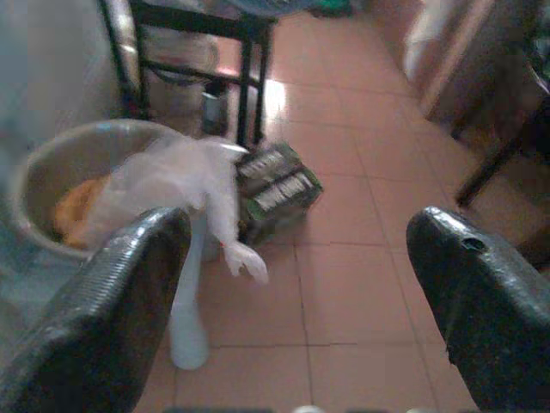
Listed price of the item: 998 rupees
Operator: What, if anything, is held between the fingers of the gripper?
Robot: The gripper's fingers are open and nothing is held between them.
Operator: How far would I have to move to get from the spot at [171, 176] to the spot at pixel [328, 363] in a straight line?
Robot: Approximately 0.559m.
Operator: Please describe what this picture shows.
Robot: The picture shows two dark gripper fingers above a reddish tiled floor, with a metal basin, a pale translucent plastic bag, a dark box with printed lettering and a dark stool nearby.
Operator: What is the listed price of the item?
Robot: 998 rupees
Operator: What's the camera's distance to the spot at [171, 176]?
Robot: Depth: 0.463m.
Operator: is the camera less than 2m away from the spot at pixel [291, 318]
Yes or no?
Robot: Yes
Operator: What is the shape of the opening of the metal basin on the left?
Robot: The opening of the basin is round.
